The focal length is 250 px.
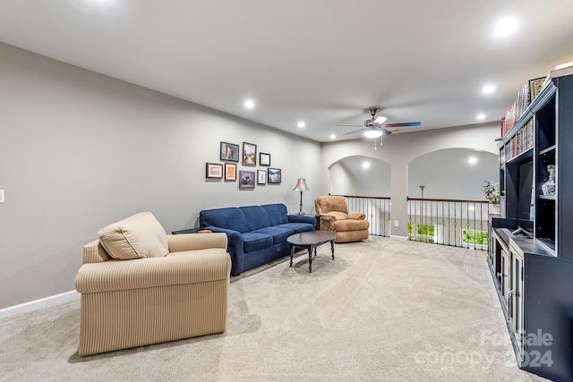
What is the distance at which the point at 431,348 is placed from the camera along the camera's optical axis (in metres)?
1.95

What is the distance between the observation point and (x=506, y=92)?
3422mm

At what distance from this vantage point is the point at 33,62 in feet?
8.30

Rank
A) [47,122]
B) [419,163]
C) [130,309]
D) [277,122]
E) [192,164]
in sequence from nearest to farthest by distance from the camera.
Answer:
[130,309]
[47,122]
[192,164]
[277,122]
[419,163]

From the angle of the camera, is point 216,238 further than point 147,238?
Yes

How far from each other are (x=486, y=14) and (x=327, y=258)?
3591 millimetres

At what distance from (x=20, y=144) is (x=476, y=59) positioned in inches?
180

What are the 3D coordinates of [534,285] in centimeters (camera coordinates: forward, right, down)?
(168, 164, 63)

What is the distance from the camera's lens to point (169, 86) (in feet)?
11.0

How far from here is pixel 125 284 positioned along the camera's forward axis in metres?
1.87

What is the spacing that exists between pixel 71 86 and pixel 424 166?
8266 millimetres

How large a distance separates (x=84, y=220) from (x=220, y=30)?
252cm

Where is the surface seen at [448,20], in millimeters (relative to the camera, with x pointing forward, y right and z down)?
(1963, 1247, -1320)

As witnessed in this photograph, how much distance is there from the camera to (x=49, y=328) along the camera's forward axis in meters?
2.23

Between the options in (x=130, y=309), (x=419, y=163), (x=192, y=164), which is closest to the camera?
(x=130, y=309)

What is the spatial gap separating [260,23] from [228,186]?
2968 millimetres

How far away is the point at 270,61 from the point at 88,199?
2.55m

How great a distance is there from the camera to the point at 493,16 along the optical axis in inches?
75.2

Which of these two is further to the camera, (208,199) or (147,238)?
(208,199)

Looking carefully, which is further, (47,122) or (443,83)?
(443,83)

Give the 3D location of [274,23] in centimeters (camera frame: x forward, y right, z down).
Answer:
(204, -10, -134)

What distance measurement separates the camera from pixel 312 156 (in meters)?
6.91

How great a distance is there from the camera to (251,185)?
501cm
